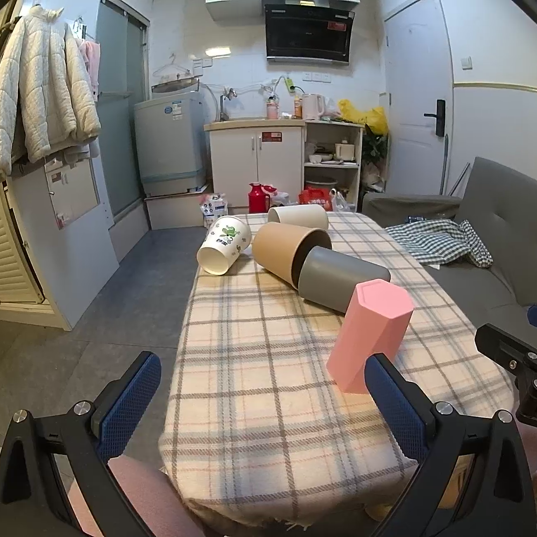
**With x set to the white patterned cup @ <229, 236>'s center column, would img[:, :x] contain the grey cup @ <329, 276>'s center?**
No.

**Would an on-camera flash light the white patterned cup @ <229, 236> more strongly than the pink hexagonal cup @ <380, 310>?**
No.

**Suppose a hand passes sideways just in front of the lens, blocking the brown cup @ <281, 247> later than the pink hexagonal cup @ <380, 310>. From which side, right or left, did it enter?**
Right.

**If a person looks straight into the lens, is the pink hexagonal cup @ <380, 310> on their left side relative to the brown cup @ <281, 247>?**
Yes.

